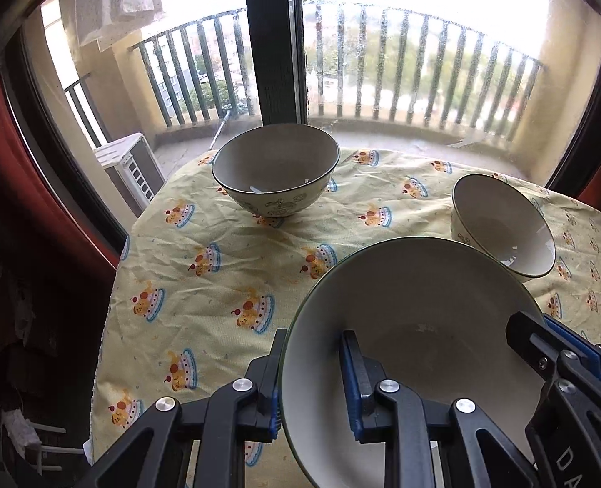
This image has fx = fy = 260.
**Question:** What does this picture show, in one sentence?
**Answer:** It shows a black gripper at a pale-coloured bowl above a patterned tablecloth, with two more bowls nearby and a railed balcony in the background.

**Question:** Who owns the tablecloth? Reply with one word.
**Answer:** Unknown

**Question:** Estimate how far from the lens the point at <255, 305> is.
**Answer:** Looks like 22.3 cm.

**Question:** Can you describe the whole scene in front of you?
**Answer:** I see a table covered with a pale yellow cartoon-print cloth, with two bowls standing on it and a third, larger-looking bowl close to my black gripper. Behind the table, glass looks out onto a bright balcony with a metal railing and greenery beyond. A reddish curtain hangs on the left, and a white boxy unit with a vent sits outside.

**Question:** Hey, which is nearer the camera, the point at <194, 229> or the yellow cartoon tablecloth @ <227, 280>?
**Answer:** the yellow cartoon tablecloth @ <227, 280>

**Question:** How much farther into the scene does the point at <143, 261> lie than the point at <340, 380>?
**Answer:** Estimated 14.8 cm.

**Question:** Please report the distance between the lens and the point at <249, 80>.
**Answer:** Around 168.7 cm.

